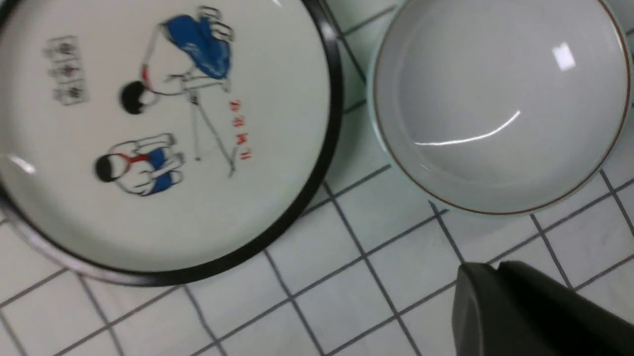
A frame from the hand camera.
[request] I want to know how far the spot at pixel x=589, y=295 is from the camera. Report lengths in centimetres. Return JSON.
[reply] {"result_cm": 26.7}
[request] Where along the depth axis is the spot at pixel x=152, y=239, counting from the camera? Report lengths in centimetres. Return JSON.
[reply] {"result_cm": 24.4}
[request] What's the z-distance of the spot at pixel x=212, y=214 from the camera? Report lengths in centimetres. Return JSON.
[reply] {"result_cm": 24.7}
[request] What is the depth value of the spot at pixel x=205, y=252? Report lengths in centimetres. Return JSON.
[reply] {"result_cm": 24.2}
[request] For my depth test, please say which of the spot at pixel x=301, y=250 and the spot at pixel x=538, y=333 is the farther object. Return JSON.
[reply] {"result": "spot at pixel x=301, y=250"}
